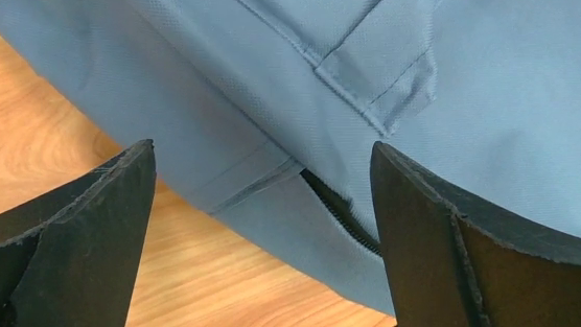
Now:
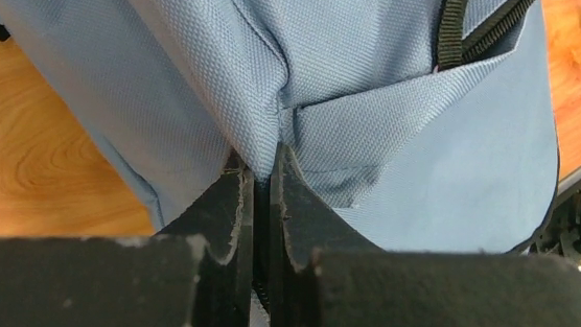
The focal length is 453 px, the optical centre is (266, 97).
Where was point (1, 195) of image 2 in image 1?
[83, 164]
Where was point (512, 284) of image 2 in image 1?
on the gripper
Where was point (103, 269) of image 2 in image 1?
on the gripper
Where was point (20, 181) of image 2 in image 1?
[97, 152]
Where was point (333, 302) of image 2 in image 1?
on the gripper
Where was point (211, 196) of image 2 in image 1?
on the gripper
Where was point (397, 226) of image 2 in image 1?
hidden
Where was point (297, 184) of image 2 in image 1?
on the gripper
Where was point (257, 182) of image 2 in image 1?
on the gripper
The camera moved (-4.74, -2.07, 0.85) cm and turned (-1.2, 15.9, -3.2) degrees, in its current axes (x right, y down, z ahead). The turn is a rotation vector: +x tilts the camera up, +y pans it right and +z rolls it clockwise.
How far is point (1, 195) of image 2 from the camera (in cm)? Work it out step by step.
Same point in image 1: (83, 164)
Lens distortion: small
With the camera's turn undone = (83, 164) rotated by (1.2, -15.9, 3.2) degrees = (-90, 149)
Parallax in x = -90 - 1 = -91 px
Pixels from centre = -90 - 266 = -356 px
Depth = (focal length * move right - pixels from centre * move ahead) / parallax = (453 * (-4.74) - (-356) * 0.85) / (-91) = (-2147.22 - (-302.6)) / (-91) = -1844.62 / (-91) = 20.3 cm
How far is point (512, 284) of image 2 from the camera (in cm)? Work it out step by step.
Same point in image 1: it moves with the camera, so can't triangulate
Depth by eye ~ 3.1 cm
